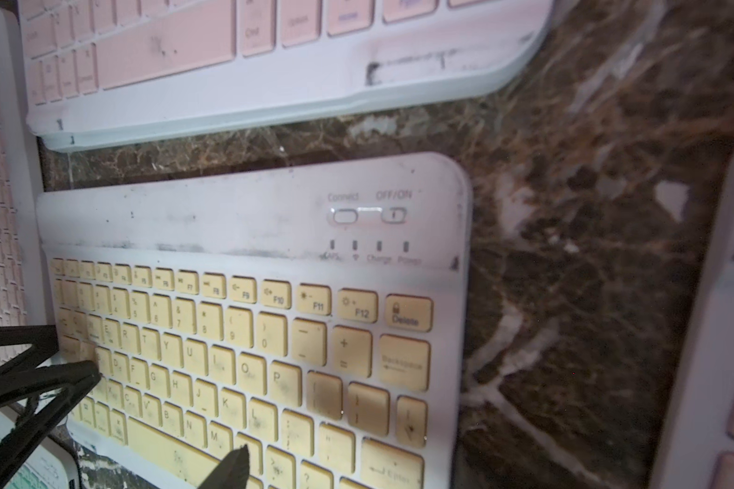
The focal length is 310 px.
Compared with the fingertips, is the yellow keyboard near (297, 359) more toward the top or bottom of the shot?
top

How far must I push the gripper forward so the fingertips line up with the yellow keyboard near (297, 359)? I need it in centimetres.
2.6 centimetres

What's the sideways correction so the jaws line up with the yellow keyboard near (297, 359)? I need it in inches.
0.7 inches to the left

